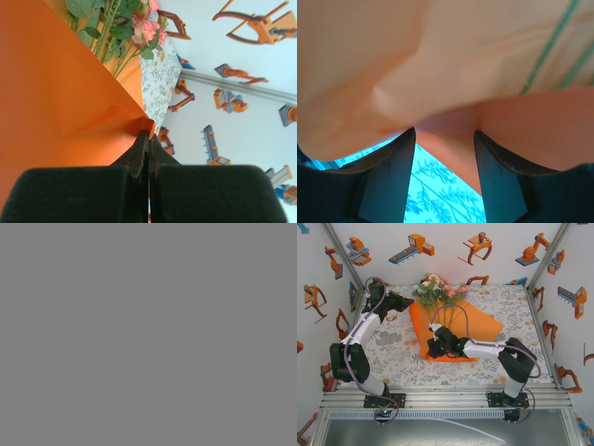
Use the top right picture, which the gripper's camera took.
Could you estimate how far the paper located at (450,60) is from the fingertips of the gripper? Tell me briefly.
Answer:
6.8 centimeters.
